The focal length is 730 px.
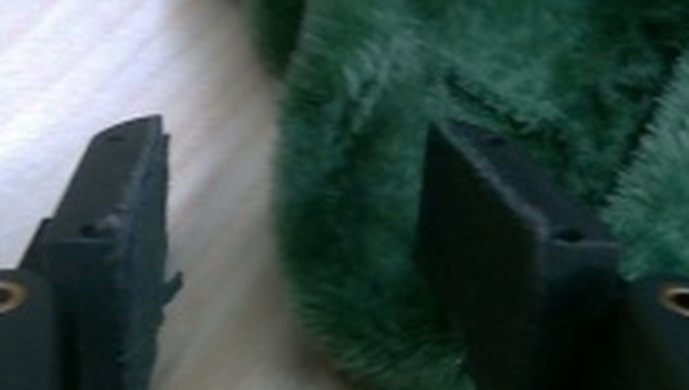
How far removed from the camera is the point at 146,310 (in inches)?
3.29

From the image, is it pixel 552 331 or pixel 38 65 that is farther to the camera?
pixel 38 65

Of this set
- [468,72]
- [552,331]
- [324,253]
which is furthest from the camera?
[468,72]

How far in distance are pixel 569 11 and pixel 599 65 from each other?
13 millimetres

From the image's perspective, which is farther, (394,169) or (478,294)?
(394,169)

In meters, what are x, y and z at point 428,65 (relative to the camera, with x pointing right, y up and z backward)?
(0.015, 0.024, -0.137)

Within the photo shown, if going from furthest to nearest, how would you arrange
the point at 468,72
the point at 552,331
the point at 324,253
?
the point at 468,72, the point at 324,253, the point at 552,331

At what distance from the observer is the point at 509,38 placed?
0.147 m

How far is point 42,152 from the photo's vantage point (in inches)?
4.78

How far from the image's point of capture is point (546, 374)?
7.9 cm

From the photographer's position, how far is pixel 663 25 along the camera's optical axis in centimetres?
14.7

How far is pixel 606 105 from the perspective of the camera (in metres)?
0.129

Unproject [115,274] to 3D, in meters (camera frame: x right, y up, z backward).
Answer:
(-0.023, -0.008, -0.071)

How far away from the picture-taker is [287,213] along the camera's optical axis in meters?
0.114

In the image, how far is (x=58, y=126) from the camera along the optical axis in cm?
12.4

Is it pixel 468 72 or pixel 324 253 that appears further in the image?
pixel 468 72

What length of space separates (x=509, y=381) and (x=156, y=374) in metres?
0.061

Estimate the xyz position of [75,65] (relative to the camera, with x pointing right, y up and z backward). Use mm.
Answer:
(-50, 24, -128)

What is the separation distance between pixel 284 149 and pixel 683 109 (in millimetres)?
64

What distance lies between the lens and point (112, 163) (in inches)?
3.31

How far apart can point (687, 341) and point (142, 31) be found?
0.105 m

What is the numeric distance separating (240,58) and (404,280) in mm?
53

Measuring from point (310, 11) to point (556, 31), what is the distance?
0.063 metres
